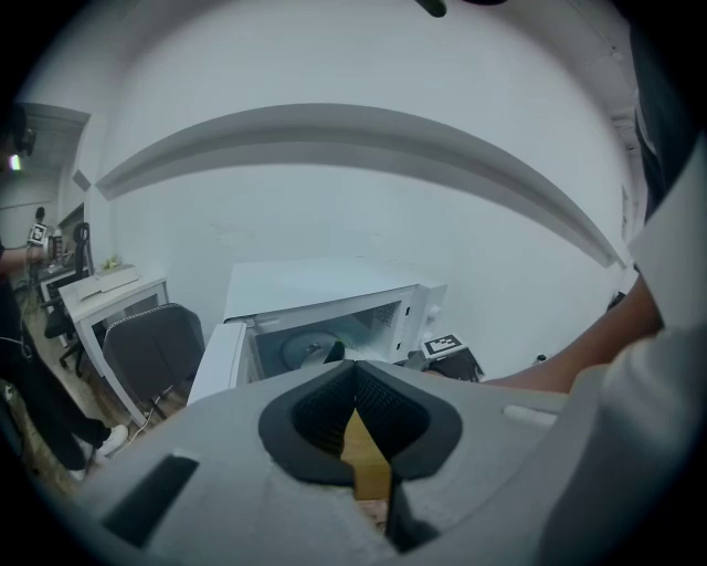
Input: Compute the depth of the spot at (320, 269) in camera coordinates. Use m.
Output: About 0.393 m.
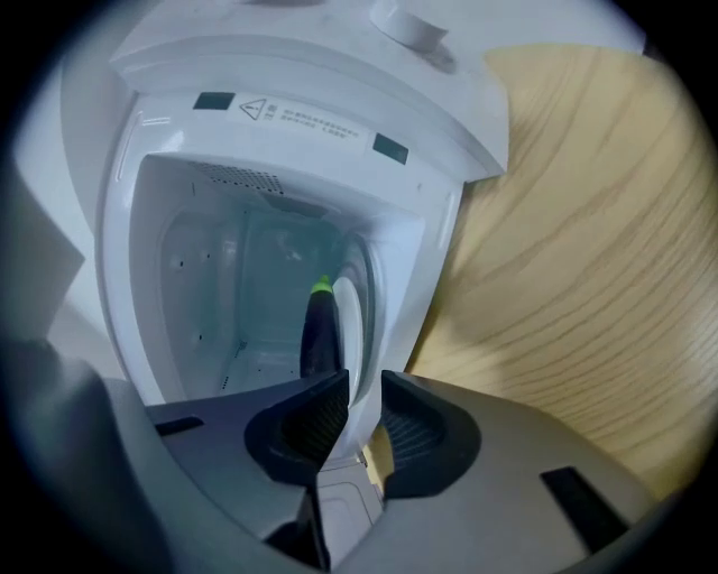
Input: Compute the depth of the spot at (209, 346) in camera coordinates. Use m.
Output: About 0.201 m.
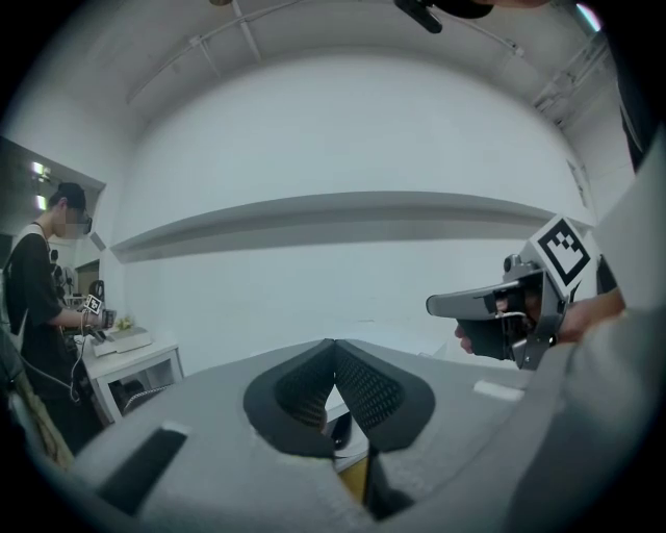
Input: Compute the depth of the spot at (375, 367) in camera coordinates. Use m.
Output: About 0.069 m.
